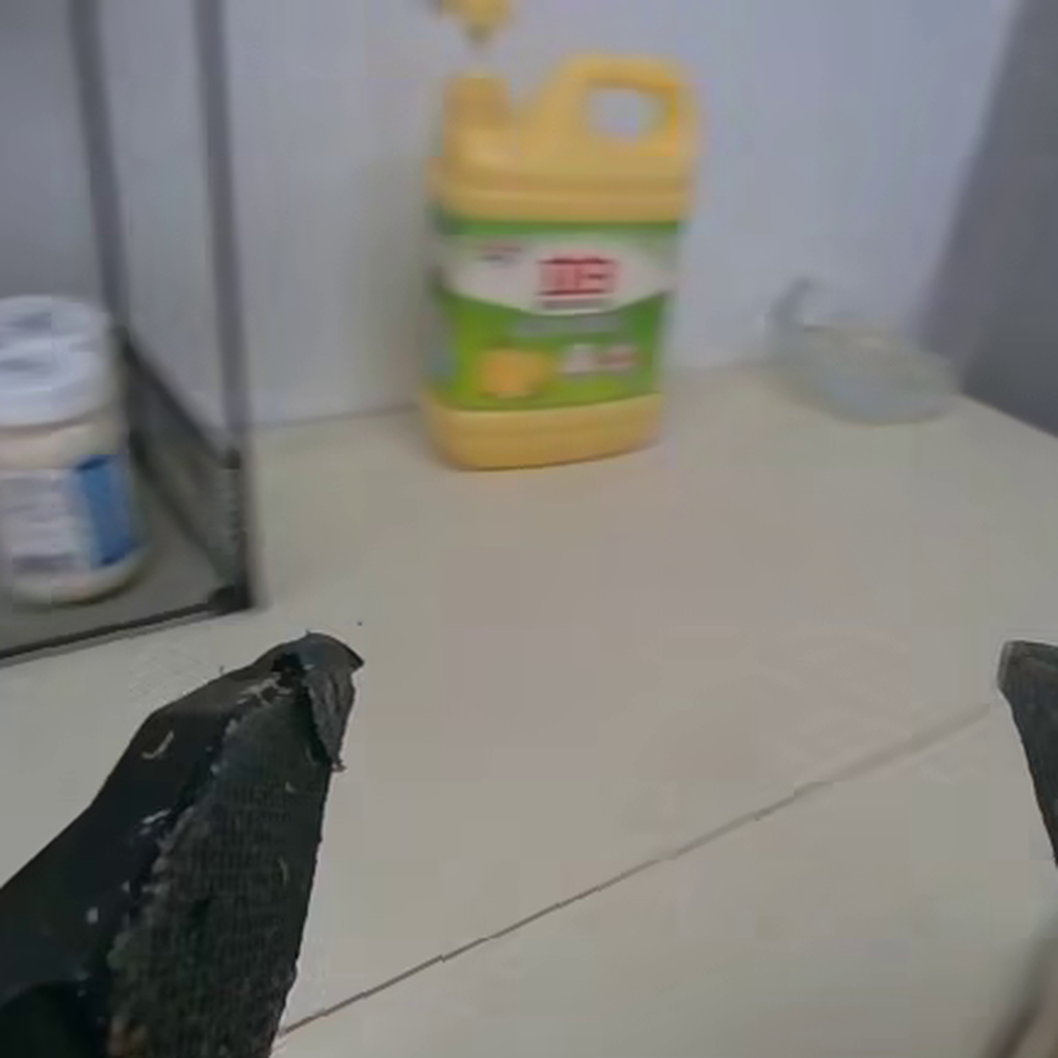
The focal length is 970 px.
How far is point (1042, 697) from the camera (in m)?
0.09
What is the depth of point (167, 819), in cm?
6.5
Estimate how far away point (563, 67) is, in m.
0.50
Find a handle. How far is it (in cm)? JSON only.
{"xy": [563, 111], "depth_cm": 51.1}
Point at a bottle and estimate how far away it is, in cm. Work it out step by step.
Pixel: (558, 208)
Edges: (554, 463), (567, 62)
Span in the image = sqrt((567 - 554)^2 + (463 - 62)^2) = 401 px
True span: about 22.4 cm
Distance from the camera = focal length * true span / span in the image = 970 * 22.4 / 401 = 54.2 cm
